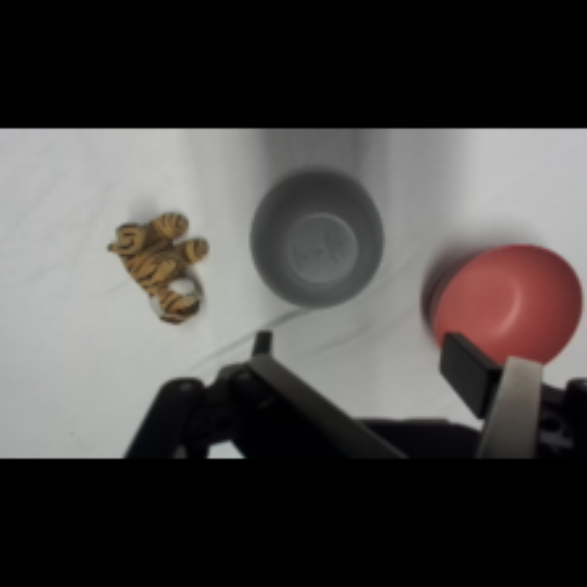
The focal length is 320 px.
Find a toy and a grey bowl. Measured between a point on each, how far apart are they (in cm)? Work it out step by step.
Toy: at (161, 263), depth: about 36.6 cm
Grey bowl: at (318, 239), depth: about 36.1 cm
Difference across the image: about 18.3 cm
Depth difference = 36.6 - 36.1 = 0.5 cm
Total distance = sqrt(difference across the image^2 + depth difference^2) = sqrt(18.3^2 + 0.5^2) = 18.3 cm
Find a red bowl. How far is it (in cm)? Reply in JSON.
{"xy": [509, 300], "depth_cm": 44.4}
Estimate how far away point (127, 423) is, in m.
0.501
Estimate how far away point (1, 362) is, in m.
0.469
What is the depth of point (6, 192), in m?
0.402
